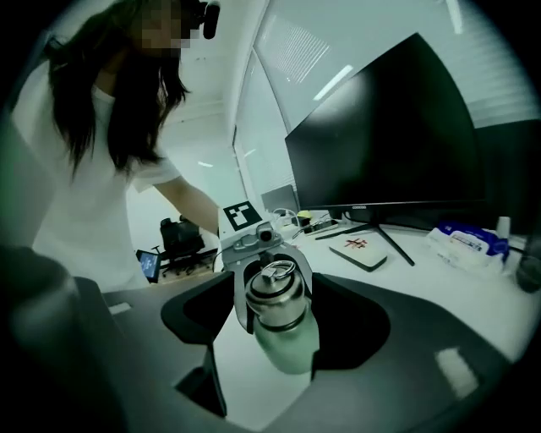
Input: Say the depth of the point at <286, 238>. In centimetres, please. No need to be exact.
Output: 55
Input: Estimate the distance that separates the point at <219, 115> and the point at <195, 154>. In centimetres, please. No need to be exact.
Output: 115
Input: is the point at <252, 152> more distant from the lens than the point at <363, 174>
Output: Yep.
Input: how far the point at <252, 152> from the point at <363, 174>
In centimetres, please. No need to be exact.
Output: 147
